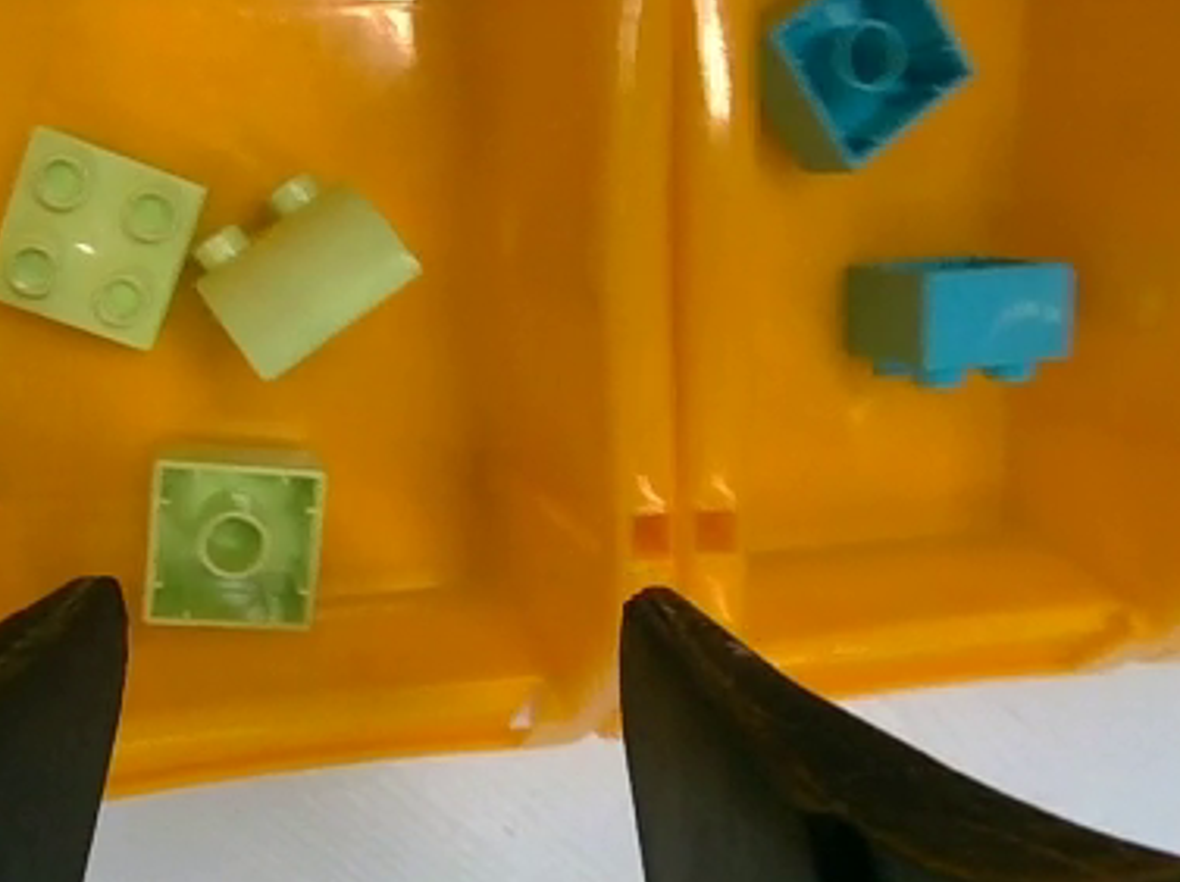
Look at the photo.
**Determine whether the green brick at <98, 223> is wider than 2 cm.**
yes

